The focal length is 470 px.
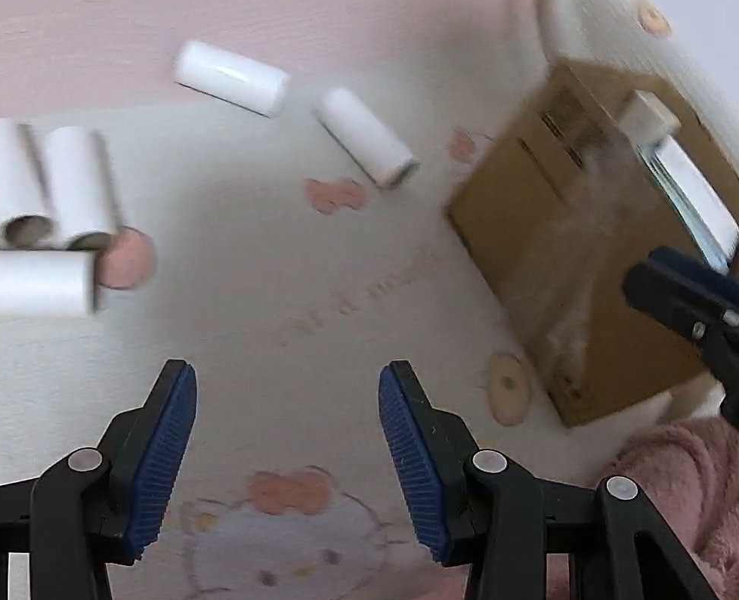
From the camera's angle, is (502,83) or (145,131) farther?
(502,83)

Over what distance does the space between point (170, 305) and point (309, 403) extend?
0.114 metres

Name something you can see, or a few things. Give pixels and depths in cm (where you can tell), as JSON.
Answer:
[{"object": "brown cardboard box", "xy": [569, 233], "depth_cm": 32.6}, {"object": "fluffy pink blanket", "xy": [682, 477]}]

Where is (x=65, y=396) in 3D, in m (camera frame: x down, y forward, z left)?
(0.064, 0.234, 0.181)

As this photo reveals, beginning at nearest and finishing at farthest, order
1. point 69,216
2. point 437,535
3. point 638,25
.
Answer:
point 437,535 < point 69,216 < point 638,25

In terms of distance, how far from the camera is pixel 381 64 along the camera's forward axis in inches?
20.22

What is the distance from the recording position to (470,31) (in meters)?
0.560

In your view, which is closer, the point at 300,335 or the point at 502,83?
the point at 300,335

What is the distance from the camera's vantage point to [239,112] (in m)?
0.383

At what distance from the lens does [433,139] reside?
47.3 cm

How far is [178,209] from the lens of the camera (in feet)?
1.046

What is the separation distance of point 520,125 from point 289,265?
210 mm

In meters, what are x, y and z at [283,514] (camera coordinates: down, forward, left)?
(0.135, 0.266, 0.049)

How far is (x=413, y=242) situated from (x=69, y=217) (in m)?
0.277

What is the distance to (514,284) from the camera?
38.2cm

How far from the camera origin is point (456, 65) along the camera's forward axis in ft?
1.875

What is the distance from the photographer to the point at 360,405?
1.037ft

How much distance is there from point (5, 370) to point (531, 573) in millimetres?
299
